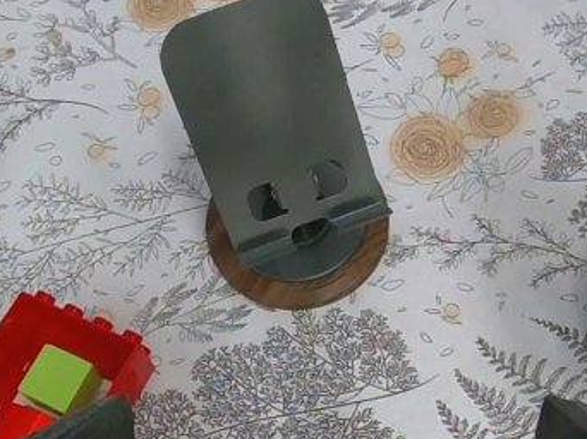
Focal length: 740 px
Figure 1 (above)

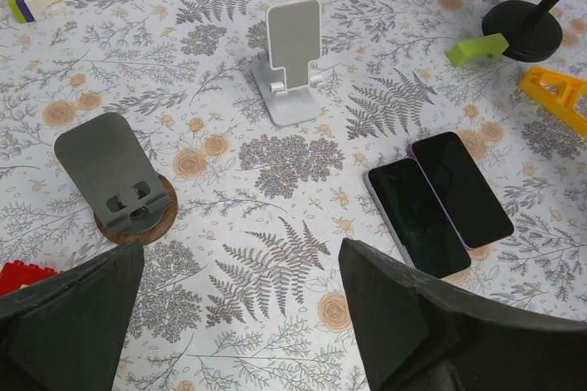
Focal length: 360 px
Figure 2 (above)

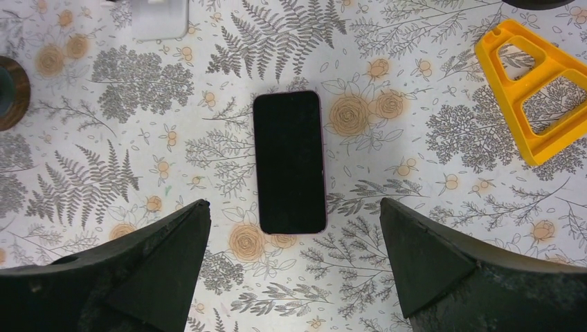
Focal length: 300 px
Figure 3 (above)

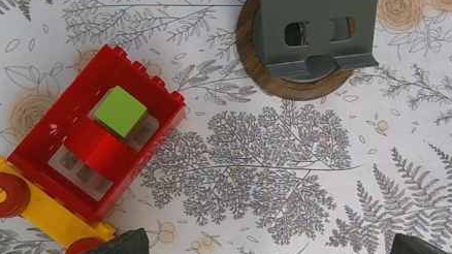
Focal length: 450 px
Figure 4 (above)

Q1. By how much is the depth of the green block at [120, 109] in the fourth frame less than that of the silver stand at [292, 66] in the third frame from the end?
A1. 0.124 m

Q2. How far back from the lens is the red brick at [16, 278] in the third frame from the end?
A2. about 0.346 m

